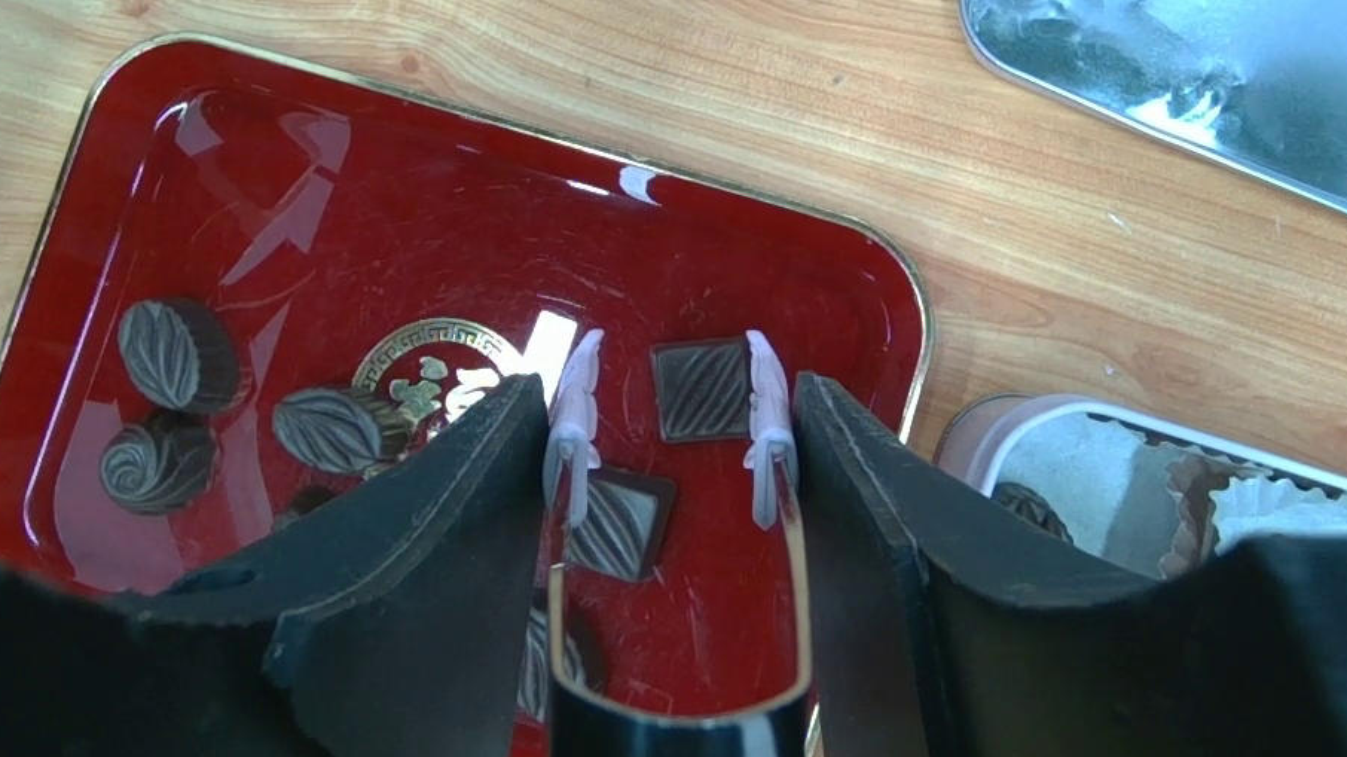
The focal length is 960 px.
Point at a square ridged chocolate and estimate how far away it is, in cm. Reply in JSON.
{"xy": [702, 369], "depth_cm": 24.6}
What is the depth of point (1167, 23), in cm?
25.9
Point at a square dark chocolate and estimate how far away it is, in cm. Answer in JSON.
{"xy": [616, 540], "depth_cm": 24.2}
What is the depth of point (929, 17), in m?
0.27
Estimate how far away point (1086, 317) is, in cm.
25.5
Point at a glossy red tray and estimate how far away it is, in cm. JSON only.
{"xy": [399, 235], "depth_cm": 27.2}
